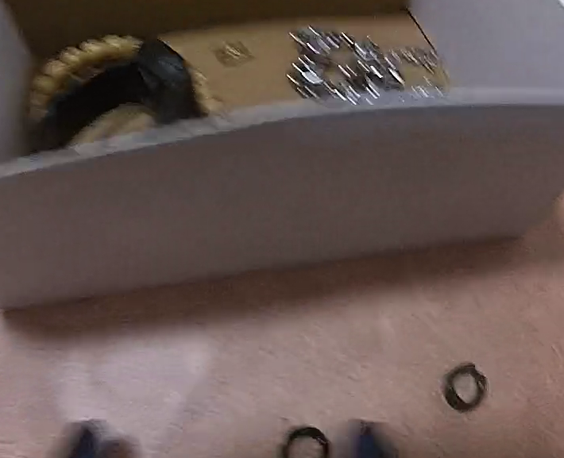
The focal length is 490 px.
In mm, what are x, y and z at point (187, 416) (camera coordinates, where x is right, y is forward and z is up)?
(-26, 126, -52)

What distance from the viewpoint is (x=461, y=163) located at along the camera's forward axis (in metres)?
0.106

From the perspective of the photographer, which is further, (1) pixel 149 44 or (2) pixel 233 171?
(1) pixel 149 44

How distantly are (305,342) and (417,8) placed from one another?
15.3cm

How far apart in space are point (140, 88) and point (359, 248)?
9.0 cm

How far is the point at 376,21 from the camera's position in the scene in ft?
0.655

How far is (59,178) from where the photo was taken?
8.3 centimetres

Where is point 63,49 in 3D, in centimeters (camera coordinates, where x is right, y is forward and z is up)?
(-9.1, 18.6, 8.1)

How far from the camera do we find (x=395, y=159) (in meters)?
0.101

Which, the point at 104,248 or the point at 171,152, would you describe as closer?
the point at 171,152

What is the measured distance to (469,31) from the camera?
16.1cm

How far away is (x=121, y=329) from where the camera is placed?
0.448 ft

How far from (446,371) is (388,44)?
13.2 cm

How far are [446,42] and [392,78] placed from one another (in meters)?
0.028

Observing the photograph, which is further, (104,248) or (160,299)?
(160,299)

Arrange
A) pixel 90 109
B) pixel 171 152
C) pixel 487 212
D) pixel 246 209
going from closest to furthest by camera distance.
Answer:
pixel 171 152 → pixel 246 209 → pixel 487 212 → pixel 90 109

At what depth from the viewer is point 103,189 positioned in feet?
0.296

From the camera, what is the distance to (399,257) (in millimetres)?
150

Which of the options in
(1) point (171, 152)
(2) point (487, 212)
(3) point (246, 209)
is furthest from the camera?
(2) point (487, 212)

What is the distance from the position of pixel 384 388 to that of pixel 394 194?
5.5 cm

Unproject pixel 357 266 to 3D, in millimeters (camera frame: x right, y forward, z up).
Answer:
(23, 148, -11)

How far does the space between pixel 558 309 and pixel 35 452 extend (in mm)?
172

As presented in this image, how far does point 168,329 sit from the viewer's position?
0.137 metres
